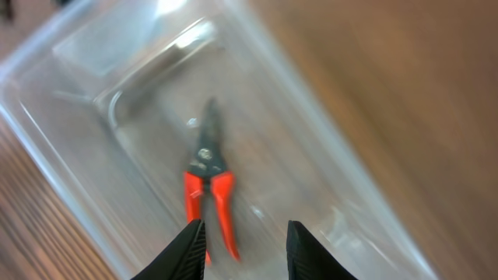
Where does the container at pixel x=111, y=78 sit relative to the end effector, in its frame, along all three axes? Reply in plain English. -> Relative to the gripper's fingertips, the container is positioned 15.3 centimetres left, 1.6 centimetres up and 21.0 centimetres forward.
